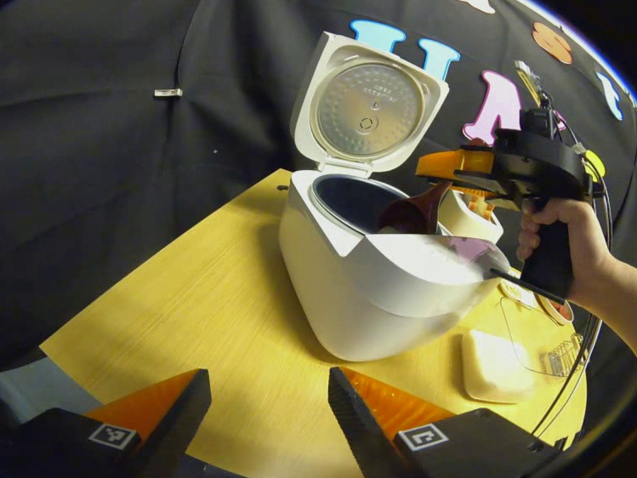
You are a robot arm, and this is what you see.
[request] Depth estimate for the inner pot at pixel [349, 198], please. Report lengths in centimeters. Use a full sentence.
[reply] Looking through the camera, the inner pot at pixel [349, 198] is about 47.4 centimeters away.
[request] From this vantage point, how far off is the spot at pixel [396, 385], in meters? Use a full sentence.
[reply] The range from the camera to the spot at pixel [396, 385] is 0.305 meters.
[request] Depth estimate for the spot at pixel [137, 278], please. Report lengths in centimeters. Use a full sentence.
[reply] In camera coordinates, the spot at pixel [137, 278] has a depth of 31.3 centimeters.
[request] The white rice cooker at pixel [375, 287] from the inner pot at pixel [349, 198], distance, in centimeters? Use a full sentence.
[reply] Measured point to point, the white rice cooker at pixel [375, 287] and the inner pot at pixel [349, 198] are 27.7 centimeters apart.
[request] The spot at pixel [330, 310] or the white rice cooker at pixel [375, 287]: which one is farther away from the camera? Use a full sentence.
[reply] Depth comparison of the spot at pixel [330, 310] and the white rice cooker at pixel [375, 287]: the farther is the spot at pixel [330, 310].
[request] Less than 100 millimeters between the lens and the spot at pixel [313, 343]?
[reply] Nope.
